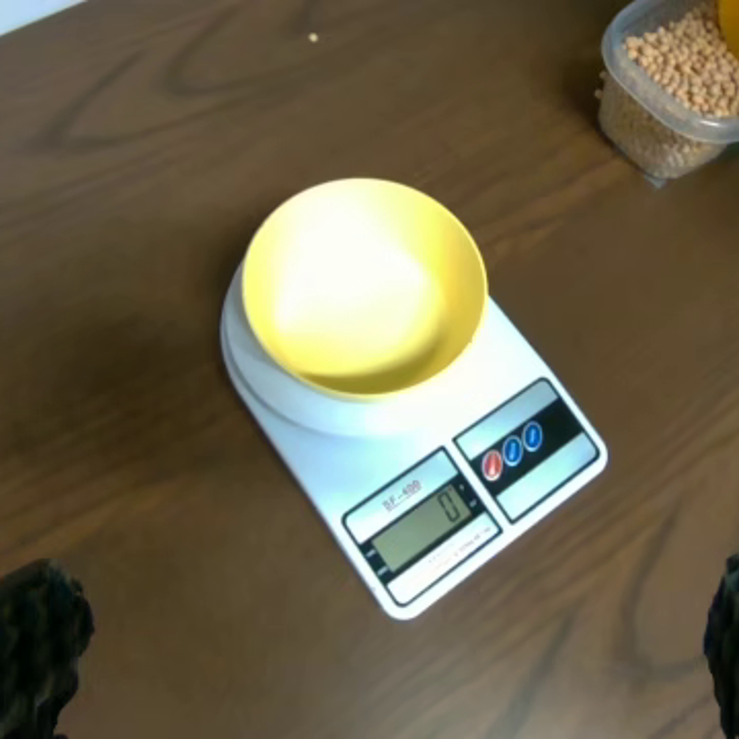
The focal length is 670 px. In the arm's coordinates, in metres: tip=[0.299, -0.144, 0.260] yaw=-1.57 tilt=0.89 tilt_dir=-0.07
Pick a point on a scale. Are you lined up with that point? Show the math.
Scale: at (436, 469)
Spot straight below the gripper: (351, 654)
Offset right in the image: about 0.040 m
Offset up in the image: about 0.091 m
Image right, in the arm's axes = (cos(yaw), sin(yaw)) = (cos(-1.57), sin(-1.57)) = (0.001, -1.000)
Image up, in the arm's axes = (-sin(yaw), cos(yaw)) = (1.000, 0.001)
Move = offset right * image right + offset up * image up = 0.040 * (0.001, -1.000) + 0.091 * (1.000, 0.001) = (0.091, -0.040) m
Target = tip + move = (0.299, -0.144) + (0.091, -0.040) = (0.390, -0.184) m
Distance to move = sqrt(0.091^2 + (-0.040)^2) = 0.099 m
Lined up (within 0.02 m)? 0.099 >= 0.02, so no
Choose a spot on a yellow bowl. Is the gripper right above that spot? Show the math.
Yellow bowl: at (364, 267)
Spot straight below the gripper: (351, 654)
Offset right in the image: about -0.004 m
Offset up in the image: about 0.197 m
Image right, in the arm's axes = (cos(yaw), sin(yaw)) = (cos(-1.57), sin(-1.57)) = (0.001, -1.000)
Image up, in the arm's axes = (-sin(yaw), cos(yaw)) = (1.000, 0.001)
Move = offset right * image right + offset up * image up = -0.004 * (0.001, -1.000) + 0.197 * (1.000, 0.001) = (0.197, 0.004) m
Target = tip + move = (0.299, -0.144) + (0.197, 0.004) = (0.496, -0.140) m
Distance to move = sqrt(0.197^2 + 0.004^2) = 0.197 m
Lined up (within 0.02 m)? 0.197 >= 0.02, so no
